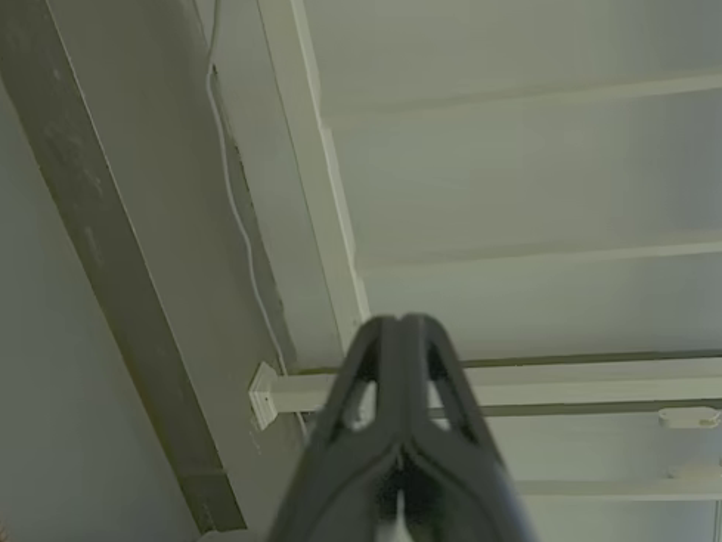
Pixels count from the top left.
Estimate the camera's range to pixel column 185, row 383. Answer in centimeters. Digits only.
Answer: 82.9
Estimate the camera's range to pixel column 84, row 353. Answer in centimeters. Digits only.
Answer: 75.1
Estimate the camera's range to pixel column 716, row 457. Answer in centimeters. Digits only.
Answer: 101.5
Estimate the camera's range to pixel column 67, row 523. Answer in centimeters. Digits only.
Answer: 69.9
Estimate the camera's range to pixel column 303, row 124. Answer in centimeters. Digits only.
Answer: 77.9
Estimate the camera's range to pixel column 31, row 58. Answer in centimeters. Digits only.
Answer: 65.3
